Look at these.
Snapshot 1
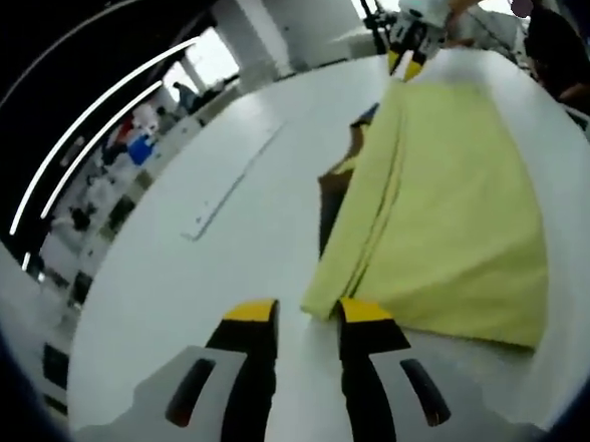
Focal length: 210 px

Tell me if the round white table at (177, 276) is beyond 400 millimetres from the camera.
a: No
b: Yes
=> a
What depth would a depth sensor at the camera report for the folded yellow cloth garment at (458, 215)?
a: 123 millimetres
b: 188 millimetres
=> a
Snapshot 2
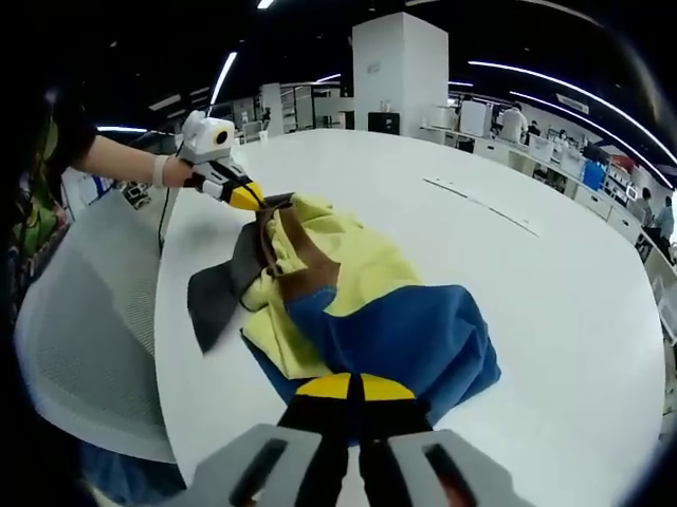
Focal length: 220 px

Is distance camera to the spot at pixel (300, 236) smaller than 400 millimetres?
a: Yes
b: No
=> a
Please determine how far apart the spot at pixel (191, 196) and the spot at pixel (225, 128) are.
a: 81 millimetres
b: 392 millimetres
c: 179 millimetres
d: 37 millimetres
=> b
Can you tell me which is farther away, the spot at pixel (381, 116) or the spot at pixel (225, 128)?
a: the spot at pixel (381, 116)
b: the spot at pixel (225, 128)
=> a
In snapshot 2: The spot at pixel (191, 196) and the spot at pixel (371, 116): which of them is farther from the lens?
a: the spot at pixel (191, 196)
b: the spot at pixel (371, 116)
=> b
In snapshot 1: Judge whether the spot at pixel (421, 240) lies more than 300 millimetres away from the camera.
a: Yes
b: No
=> b
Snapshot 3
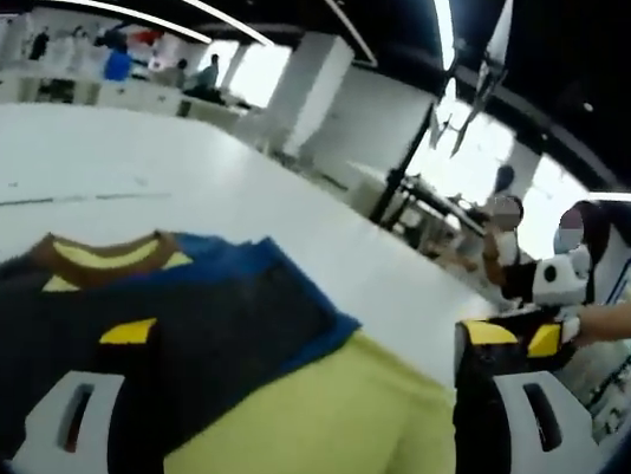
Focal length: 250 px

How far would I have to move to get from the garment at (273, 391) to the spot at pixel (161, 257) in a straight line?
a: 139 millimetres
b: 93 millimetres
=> a
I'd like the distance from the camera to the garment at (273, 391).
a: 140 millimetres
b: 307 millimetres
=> a
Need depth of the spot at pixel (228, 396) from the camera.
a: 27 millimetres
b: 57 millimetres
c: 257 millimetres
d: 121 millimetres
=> d
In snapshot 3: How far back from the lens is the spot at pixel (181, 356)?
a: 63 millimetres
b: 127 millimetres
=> b
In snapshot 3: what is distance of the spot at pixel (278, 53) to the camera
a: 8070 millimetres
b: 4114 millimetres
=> b
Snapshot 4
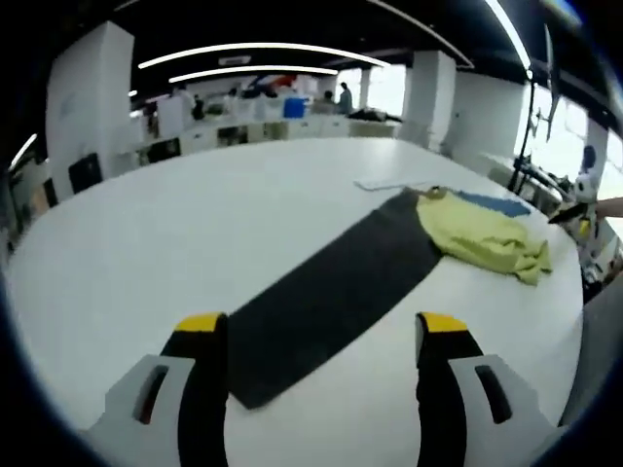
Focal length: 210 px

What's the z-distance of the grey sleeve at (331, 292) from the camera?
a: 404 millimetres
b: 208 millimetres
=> b
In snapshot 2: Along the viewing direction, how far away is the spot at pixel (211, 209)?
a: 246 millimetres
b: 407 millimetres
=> b
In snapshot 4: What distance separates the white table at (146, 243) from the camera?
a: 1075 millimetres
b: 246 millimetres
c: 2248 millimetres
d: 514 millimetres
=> b
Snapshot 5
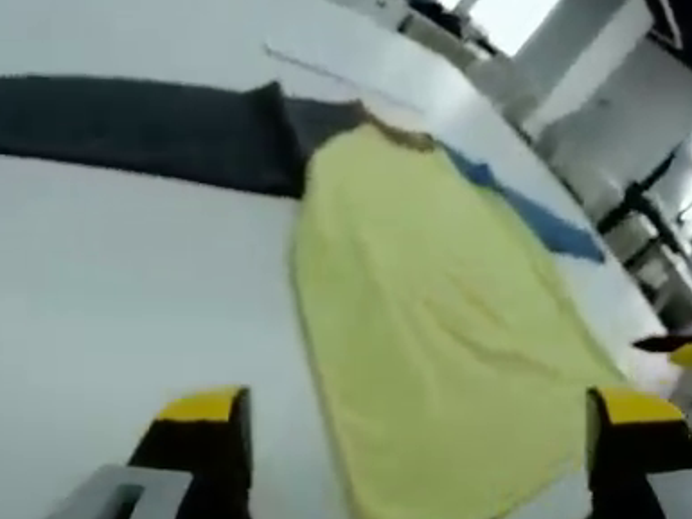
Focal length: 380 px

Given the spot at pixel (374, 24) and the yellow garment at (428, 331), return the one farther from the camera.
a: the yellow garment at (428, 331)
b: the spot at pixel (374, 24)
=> b
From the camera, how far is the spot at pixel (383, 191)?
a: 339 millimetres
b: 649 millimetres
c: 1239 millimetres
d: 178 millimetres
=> a
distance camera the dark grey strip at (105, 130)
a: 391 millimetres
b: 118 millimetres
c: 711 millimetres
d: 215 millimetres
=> d
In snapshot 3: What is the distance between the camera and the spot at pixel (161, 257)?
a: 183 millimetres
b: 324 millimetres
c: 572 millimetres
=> a
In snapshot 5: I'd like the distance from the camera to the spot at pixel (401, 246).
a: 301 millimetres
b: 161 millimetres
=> a
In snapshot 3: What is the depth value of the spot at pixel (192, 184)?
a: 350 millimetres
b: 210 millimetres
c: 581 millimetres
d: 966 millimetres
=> a
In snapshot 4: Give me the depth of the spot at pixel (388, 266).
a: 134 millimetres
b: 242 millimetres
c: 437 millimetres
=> b
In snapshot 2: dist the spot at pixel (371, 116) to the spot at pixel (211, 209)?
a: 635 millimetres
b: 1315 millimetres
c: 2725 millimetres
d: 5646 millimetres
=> c
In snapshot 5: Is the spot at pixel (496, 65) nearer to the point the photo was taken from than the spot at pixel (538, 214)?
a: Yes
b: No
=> b
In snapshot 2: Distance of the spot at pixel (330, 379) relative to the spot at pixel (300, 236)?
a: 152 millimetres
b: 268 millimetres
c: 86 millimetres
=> a
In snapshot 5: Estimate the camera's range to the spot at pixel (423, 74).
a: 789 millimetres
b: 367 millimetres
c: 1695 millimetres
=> a
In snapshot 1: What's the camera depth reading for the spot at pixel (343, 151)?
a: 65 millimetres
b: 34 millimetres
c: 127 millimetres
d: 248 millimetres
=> d
